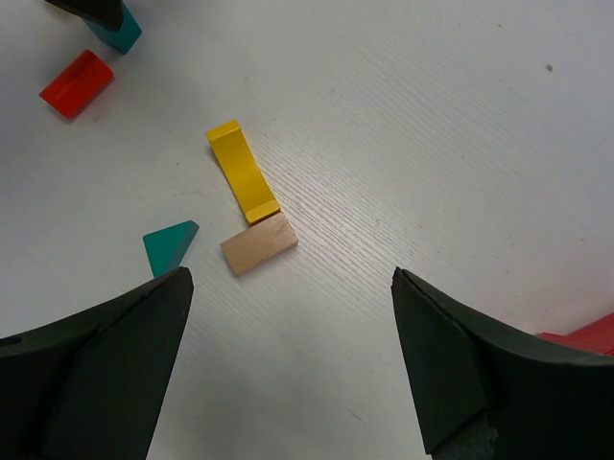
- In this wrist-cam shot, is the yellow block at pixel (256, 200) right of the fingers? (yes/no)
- No.
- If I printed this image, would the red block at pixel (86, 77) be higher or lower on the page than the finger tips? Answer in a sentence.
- In the image, the red block at pixel (86, 77) appears higher than the finger tips.
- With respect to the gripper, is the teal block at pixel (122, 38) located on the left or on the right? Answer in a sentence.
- To center on the teal block at pixel (122, 38), the arm must translate left.
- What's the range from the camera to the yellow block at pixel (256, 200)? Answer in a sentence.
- The distance between the lens and the yellow block at pixel (256, 200) is 26.7 centimeters.
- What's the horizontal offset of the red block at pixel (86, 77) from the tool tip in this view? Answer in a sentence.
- Centering the tool tip on the red block at pixel (86, 77) calls for a sideways translation of 16.1 centimeters left.
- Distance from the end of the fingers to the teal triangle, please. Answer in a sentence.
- The teal triangle sits 14.1 centimeters from the gripper's fingertips.
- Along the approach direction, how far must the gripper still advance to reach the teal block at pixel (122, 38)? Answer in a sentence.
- Projected onto the approach axis, the distance from the fingertips to the teal block at pixel (122, 38) comes to 22.1 centimeters.
